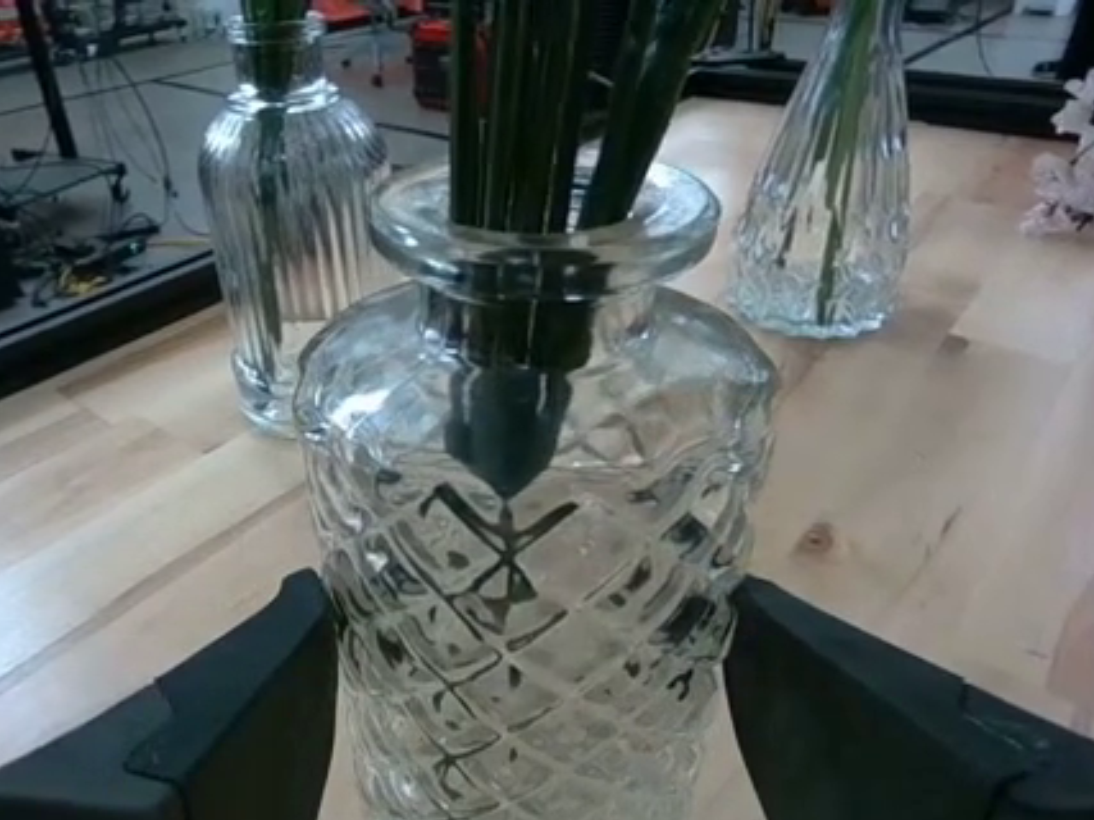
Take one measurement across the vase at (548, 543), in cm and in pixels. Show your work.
Physical span ≈ 5.1 cm
Opposite edges: (321, 543), (749, 543)
Apparent span = 749 − 321 = 428 px
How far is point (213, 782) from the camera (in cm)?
6.4
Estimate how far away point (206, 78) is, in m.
4.154
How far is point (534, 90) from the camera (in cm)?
7.3
